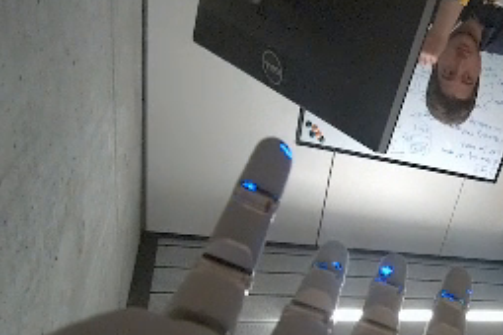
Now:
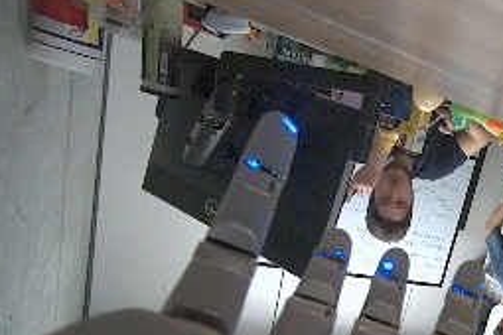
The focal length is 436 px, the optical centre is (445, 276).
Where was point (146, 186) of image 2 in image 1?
[197, 38]
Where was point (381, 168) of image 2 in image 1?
[448, 35]
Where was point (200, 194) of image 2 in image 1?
[254, 45]
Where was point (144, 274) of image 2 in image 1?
[197, 149]
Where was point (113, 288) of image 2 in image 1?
[168, 162]
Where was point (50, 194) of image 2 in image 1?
[98, 42]
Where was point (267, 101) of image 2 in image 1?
out of view
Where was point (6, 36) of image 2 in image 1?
out of view
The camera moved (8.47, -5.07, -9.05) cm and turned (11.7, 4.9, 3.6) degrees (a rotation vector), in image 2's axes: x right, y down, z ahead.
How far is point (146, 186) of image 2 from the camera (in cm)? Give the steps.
Match in image 1: (197, 38)
Lens distortion: small, but non-square pixels can throw off triangulation
Depth by eye ~ 121.5 cm
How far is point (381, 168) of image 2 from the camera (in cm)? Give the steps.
Match in image 1: (448, 35)
Lens distortion: small, but non-square pixels can throw off triangulation
Depth by eye ~ 160.5 cm
